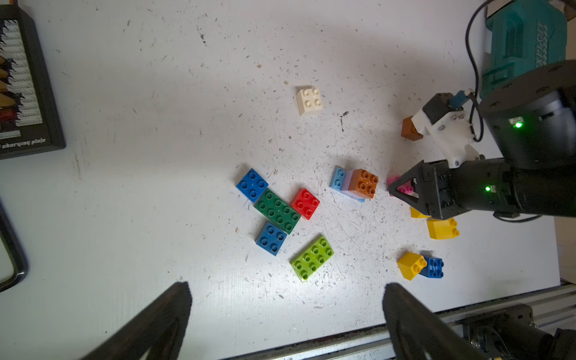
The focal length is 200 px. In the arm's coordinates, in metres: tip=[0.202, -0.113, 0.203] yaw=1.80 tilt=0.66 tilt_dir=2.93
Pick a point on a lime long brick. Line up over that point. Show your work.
Lime long brick: pixel (311, 256)
Where the gripper would land: (243, 236)
Error right in the image ≈ 0.097 m
Error up in the image ≈ -0.031 m
Image right, in the arm's axes = (cos(yaw), sin(yaw)) = (cos(1.80), sin(1.80)) = (-0.227, 0.974)
Image up, in the arm's axes = (-sin(yaw), cos(yaw)) = (-0.974, -0.227)
Move = error right × image right + error up × image up = 0.097 × (-0.227, 0.974) + (-0.031) × (-0.974, -0.227) = (0.008, 0.102) m
Goal = tip + move = (0.202, -0.113) + (0.008, 0.102) = (0.210, -0.011) m
Length of the move = √(0.008² + 0.102²) = 0.102 m
Lined up before moving (within 0.02 m)? 0.102 ≥ 0.02, so no
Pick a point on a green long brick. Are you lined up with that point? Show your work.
Green long brick: pixel (277, 212)
Where the gripper would land: (243, 236)
Error right in the image ≈ 0.045 m
Error up in the image ≈ 0.031 m
Image right, in the arm's axes = (cos(yaw), sin(yaw)) = (cos(1.80), sin(1.80)) = (-0.227, 0.974)
Image up, in the arm's axes = (-sin(yaw), cos(yaw)) = (-0.974, -0.227)
Move = error right × image right + error up × image up = 0.045 × (-0.227, 0.974) + 0.031 × (-0.974, -0.227) = (-0.040, 0.037) m
Goal = tip + move = (0.202, -0.113) + (-0.040, 0.037) = (0.162, -0.076) m
Length of the move = √((-0.040)² + 0.037²) = 0.054 m
Lined up (within 0.02 m)? 0.054 ≥ 0.02, so no
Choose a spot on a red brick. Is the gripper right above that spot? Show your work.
Red brick: pixel (304, 204)
Where the gripper would land: (243, 236)
Error right in the image ≈ 0.081 m
Error up in the image ≈ 0.041 m
Image right, in the arm's axes = (cos(yaw), sin(yaw)) = (cos(1.80), sin(1.80)) = (-0.227, 0.974)
Image up, in the arm's axes = (-sin(yaw), cos(yaw)) = (-0.974, -0.227)
Move = error right × image right + error up × image up = 0.081 × (-0.227, 0.974) + 0.041 × (-0.974, -0.227) = (-0.058, 0.070) m
Goal = tip + move = (0.202, -0.113) + (-0.058, 0.070) = (0.144, -0.043) m
Length of the move = √((-0.058)² + 0.070²) = 0.091 m
Lined up (within 0.02 m)? 0.091 ≥ 0.02, so no
